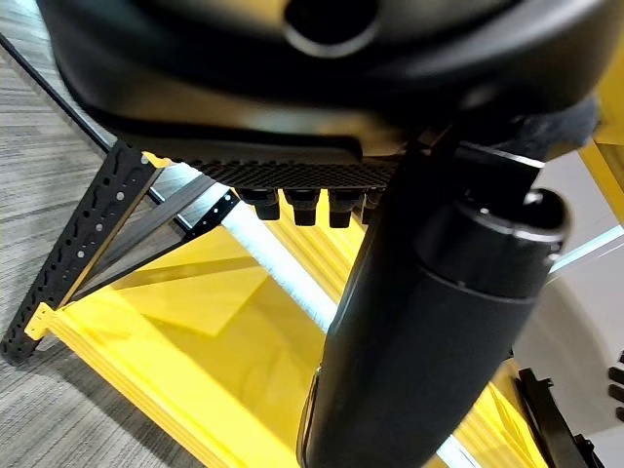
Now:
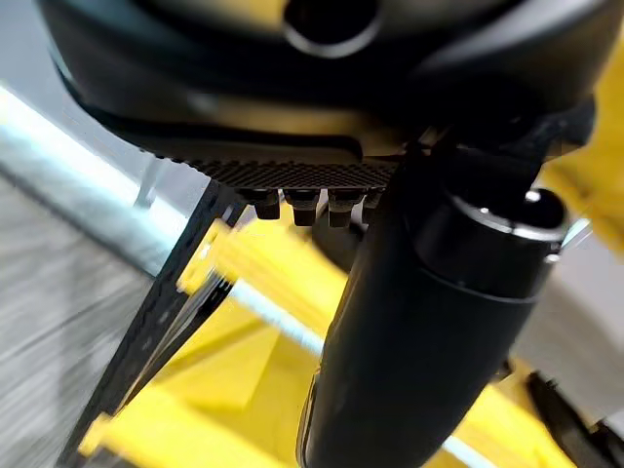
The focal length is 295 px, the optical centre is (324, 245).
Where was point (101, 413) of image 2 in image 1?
[49, 302]
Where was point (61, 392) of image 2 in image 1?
[23, 276]
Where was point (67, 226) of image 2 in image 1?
[62, 116]
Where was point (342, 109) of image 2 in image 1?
on the gripper
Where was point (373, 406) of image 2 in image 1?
on the gripper
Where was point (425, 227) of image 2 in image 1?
on the gripper
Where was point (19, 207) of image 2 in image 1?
[16, 83]
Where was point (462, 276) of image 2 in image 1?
on the gripper
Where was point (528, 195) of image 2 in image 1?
on the gripper
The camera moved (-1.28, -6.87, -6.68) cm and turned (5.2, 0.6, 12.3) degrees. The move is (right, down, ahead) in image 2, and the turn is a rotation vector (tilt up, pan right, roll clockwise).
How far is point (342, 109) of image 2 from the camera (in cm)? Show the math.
Match in image 1: it moves with the camera, so can't triangulate
Estimated depth ≈ 5.1 cm
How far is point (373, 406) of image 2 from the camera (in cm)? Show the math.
Match in image 1: it moves with the camera, so can't triangulate
Estimated depth ≈ 8.4 cm
